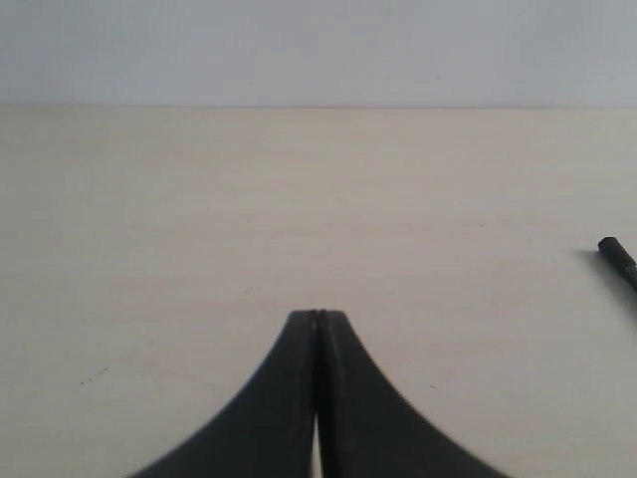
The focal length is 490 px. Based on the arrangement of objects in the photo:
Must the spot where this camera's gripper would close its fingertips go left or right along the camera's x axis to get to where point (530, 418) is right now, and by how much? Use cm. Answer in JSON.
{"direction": "right", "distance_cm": 12.6}

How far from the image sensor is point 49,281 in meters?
0.379

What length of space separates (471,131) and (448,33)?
0.128 meters

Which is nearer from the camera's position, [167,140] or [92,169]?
[92,169]

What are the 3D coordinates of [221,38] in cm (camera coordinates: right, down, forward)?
(-11.7, -22.0, 60.6)

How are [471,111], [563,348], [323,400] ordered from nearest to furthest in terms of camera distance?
1. [323,400]
2. [563,348]
3. [471,111]

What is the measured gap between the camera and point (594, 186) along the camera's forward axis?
20.55 inches

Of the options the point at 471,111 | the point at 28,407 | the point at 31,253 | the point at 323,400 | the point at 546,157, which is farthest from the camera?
the point at 471,111

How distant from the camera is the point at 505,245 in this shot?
0.433m

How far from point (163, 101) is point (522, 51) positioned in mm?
476

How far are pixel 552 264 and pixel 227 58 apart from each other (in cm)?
44.5

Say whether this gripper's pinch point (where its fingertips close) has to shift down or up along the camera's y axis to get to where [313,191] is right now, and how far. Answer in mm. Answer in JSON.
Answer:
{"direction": "up", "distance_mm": 58}

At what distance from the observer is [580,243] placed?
17.29 inches

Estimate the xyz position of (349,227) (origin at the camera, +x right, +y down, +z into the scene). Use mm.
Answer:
(30, 10, 448)

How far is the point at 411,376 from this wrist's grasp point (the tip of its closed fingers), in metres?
0.218

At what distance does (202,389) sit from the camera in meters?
0.304

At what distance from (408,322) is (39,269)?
290 millimetres

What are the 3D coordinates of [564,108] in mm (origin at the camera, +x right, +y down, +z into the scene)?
(352, -154, 702)

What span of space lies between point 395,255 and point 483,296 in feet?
0.252

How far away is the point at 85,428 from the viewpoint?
0.282 metres

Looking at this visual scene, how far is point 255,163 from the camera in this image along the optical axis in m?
0.541

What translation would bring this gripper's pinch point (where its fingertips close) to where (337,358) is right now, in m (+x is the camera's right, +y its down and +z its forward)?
(0.002, -0.005, -0.028)

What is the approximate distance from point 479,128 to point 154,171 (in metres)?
0.402

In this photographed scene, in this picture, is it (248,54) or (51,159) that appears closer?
(51,159)

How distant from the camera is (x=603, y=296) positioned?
0.384 meters

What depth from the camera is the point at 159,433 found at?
0.921 ft

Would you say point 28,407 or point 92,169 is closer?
point 28,407
